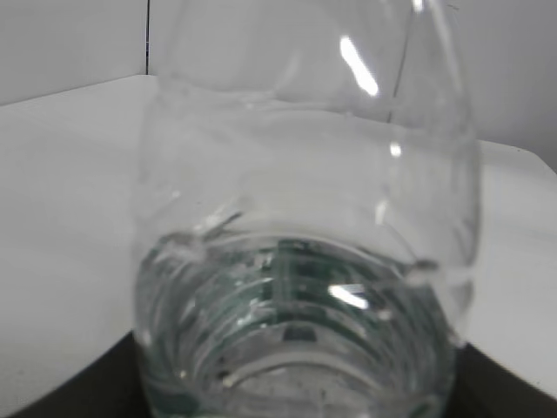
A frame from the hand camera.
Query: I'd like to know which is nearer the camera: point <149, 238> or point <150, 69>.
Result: Point <149, 238>
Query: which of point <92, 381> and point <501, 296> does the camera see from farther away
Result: Point <501, 296>
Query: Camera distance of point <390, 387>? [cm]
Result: 11.0 centimeters
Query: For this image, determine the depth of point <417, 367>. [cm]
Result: 9.3 centimeters
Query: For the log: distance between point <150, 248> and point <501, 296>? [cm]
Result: 21.4 centimeters
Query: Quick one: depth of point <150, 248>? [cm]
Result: 26.0 centimeters
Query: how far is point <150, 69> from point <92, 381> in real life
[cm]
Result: 73.8 centimeters
